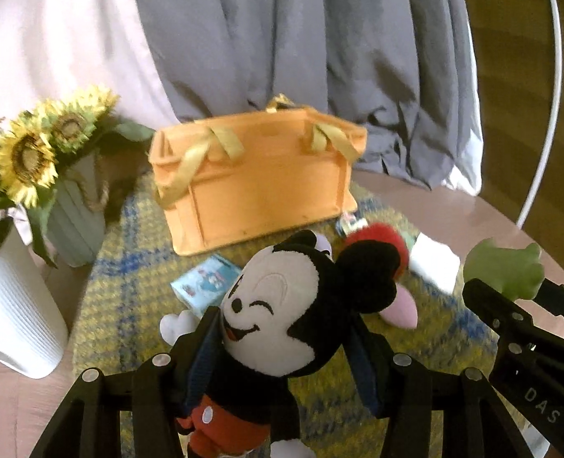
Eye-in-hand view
Q: Tell me the distance between the orange basket at (259, 187) and the Mickey Mouse plush at (280, 320). Give it in cm. A rough figure will do. Reply in plain English.
A: Just about 25cm.
Q: Tell me the distance between the spot at (94, 113) and the spot at (469, 140). Give it in cm. A rough figure will do. Reply in plain English.
A: Just about 73cm.
Q: Tell me the distance between the spot at (235, 311) and the spot at (225, 39). Give it in cm. A rough figure will do. Reply in plain English.
A: Just about 45cm.
